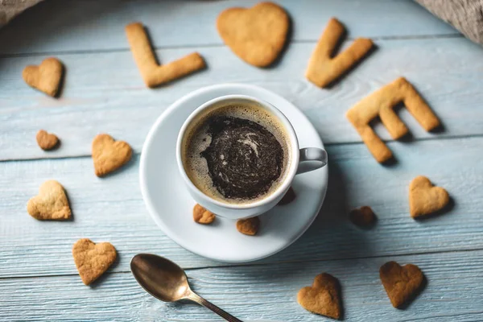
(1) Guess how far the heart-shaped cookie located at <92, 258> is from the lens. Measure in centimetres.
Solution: 61 centimetres from the camera.
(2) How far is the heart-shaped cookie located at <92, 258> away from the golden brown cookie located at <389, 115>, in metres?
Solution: Around 0.28 metres, point to point.
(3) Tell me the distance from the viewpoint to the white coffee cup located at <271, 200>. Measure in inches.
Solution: Roughly 21 inches from the viewpoint.
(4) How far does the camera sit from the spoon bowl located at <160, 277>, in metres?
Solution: The depth is 0.59 metres.
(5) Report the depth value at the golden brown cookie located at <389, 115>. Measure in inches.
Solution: 25 inches from the camera.
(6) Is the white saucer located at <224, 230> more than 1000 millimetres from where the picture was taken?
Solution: No
